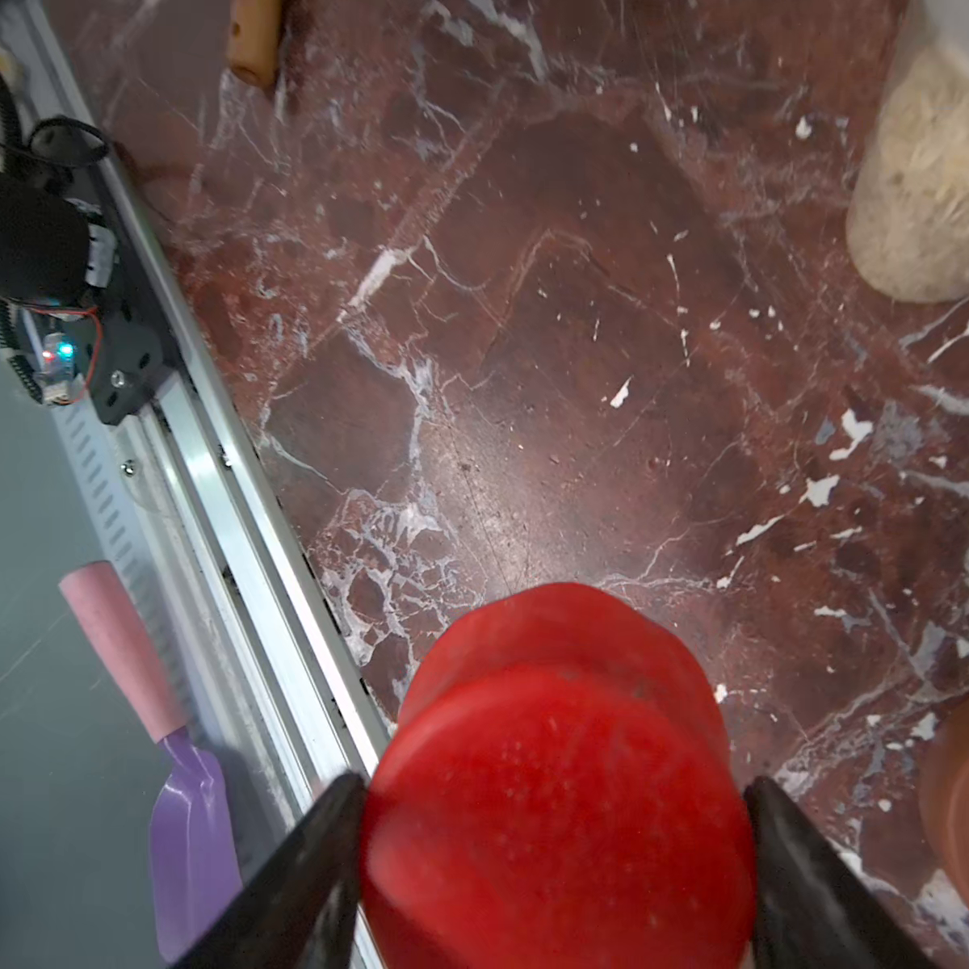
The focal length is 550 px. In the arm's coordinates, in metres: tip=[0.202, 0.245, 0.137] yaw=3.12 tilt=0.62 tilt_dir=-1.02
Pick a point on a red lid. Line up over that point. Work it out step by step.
Red lid: pixel (560, 804)
Spot straight below the gripper: (669, 640)
Gap right in the image ≈ 0.009 m (measured in the arm's xy plane; from this camera angle, the point appears left of the landing spot)
Gap up in the image ≈ 0.009 m (measured in the arm's xy plane; from this camera angle, the point appears below the landing spot)
Image right, in the arm's axes = (cos(yaw), sin(yaw)) = (cos(3.12), sin(3.12)) = (-1.000, 0.022)
Image up, in the arm's axes = (-sin(yaw), cos(yaw)) = (-0.022, -1.000)
Move = gap right * image right + gap up * image up = 0.009 * (-1.000, 0.022) + 0.009 * (-0.022, -1.000) = (-0.009, -0.009) m
Target = tip + move = (0.202, 0.245) + (-0.009, -0.009) = (0.193, 0.236) m
Length of the move = sqrt((-0.009)^2 + (-0.009)^2) = 0.013 m
Lined up before the move (within 0.02 m)? 0.013 < 0.02, so yes
